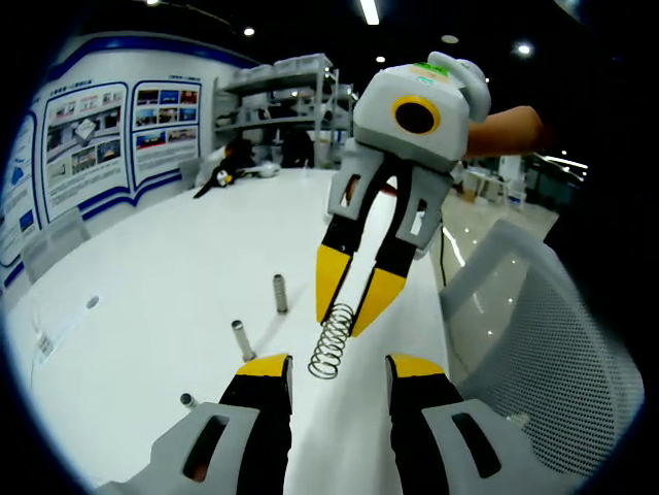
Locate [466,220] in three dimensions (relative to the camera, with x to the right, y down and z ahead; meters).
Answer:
(2.245, -0.556, 3.245)

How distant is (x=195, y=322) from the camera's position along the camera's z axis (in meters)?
0.25

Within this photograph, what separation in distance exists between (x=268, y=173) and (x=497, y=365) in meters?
1.36

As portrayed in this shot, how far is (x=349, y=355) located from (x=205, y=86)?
3.08 m

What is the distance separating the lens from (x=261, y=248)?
44.6 centimetres

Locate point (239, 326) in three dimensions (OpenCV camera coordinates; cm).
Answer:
(-9.3, 7.1, 18.6)

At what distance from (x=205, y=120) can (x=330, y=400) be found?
299.0 centimetres

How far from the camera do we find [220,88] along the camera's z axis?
6.385 feet

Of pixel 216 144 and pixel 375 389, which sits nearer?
pixel 375 389

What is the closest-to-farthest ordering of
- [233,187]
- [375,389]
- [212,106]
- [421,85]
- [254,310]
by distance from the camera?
1. [421,85]
2. [375,389]
3. [254,310]
4. [233,187]
5. [212,106]

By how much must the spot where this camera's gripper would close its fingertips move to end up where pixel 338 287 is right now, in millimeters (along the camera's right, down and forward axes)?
(-2, -37, 20)

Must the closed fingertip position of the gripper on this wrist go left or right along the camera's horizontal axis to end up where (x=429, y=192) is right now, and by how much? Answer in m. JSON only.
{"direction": "right", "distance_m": 0.062}

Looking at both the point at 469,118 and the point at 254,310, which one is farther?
the point at 254,310

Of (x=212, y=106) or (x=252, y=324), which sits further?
(x=212, y=106)

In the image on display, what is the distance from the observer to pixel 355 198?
0.14 m

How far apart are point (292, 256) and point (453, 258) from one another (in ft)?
6.98

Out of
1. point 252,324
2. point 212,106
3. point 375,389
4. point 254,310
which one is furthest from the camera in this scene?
point 212,106

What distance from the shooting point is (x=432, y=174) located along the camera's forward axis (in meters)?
0.14

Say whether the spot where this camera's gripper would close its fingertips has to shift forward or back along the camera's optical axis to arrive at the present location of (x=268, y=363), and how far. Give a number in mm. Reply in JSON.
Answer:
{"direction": "back", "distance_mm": 26}

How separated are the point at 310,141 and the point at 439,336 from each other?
86.41 inches

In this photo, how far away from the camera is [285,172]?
1421 millimetres

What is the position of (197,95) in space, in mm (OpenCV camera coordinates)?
(-1644, -1858, 1681)

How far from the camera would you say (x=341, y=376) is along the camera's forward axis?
205 mm

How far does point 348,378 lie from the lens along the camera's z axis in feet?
0.66

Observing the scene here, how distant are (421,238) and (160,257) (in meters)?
0.53

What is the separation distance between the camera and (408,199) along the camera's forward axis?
140mm

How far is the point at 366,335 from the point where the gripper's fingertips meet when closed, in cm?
15.3
